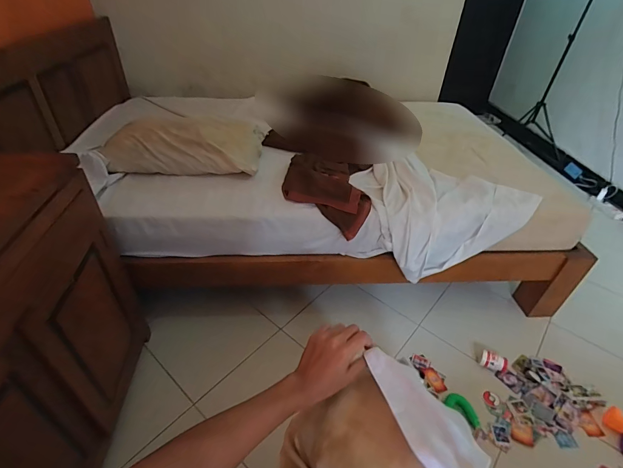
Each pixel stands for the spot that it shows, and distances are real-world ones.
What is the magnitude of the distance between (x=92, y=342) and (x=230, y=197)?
23.15 inches

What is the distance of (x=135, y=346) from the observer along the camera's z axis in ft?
4.140

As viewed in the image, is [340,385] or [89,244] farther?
[89,244]

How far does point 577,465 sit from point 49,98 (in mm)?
2242

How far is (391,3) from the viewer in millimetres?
2031

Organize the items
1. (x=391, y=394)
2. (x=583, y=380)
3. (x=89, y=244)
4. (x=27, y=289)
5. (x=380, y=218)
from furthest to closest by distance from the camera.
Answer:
1. (x=583, y=380)
2. (x=380, y=218)
3. (x=89, y=244)
4. (x=27, y=289)
5. (x=391, y=394)

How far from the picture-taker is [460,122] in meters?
1.818

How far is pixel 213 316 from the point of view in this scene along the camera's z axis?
140.6 cm

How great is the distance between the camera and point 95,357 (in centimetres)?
86.7

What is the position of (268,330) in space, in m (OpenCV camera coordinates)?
(-0.189, 0.416, 1.465)

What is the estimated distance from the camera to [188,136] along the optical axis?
1.237 metres

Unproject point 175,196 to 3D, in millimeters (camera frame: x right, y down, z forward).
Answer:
(-465, -126, 1146)

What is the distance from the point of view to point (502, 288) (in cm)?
165.2

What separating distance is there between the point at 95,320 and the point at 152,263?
330 millimetres

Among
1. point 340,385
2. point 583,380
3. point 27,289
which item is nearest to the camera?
point 340,385

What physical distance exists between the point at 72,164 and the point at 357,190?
81.3cm

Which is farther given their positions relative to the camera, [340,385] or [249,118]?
[249,118]

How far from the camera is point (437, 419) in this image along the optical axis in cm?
37.3

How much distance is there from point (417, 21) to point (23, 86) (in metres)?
2.041

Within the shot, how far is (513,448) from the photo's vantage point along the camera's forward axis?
1083 millimetres

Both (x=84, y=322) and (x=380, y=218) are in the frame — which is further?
(x=380, y=218)

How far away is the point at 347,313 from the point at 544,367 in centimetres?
76.2

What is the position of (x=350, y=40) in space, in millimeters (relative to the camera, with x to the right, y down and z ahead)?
(247, -1236, 2156)
